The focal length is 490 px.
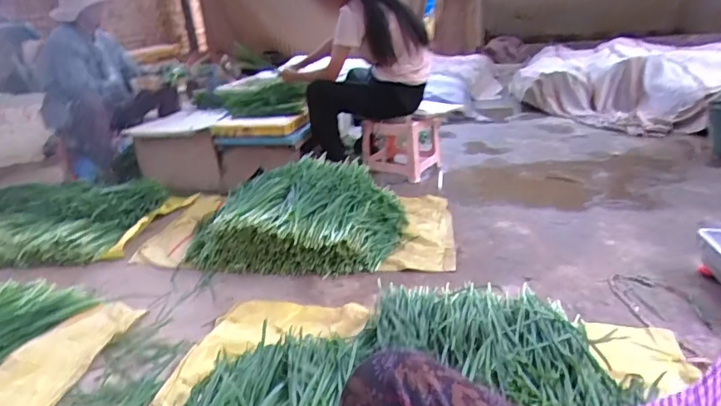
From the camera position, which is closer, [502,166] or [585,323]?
[585,323]

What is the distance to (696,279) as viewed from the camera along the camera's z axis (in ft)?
4.053

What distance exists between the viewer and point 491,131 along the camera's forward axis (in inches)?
108.79

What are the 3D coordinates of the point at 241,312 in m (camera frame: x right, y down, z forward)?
(-0.292, 0.268, 1.213)

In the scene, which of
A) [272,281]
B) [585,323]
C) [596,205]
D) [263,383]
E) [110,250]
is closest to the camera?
[263,383]

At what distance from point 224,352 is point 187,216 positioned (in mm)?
878

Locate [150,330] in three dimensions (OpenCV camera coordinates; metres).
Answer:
(-0.498, 0.303, 1.176)

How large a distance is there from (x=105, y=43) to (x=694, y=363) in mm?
2336

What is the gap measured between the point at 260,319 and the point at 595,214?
1.130 meters

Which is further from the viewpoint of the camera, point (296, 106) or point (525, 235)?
point (296, 106)

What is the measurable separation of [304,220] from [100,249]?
25.52 inches

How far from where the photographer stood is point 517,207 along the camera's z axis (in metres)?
1.752

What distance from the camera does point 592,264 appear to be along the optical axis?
1.339 metres

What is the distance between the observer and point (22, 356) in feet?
3.483

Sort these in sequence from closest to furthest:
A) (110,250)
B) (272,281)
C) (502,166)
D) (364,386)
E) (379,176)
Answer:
(364,386), (272,281), (110,250), (379,176), (502,166)

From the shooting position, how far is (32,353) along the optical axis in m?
1.070

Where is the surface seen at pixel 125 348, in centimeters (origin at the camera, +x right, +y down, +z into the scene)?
(-52.8, 32.6, 111.4)

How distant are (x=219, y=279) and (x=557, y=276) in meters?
0.918

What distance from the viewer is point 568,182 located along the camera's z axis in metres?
1.962

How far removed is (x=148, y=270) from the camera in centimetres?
143.3

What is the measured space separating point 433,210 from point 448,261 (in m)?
0.334

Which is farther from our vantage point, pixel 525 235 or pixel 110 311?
pixel 525 235

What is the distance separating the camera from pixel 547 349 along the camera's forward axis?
90.4cm
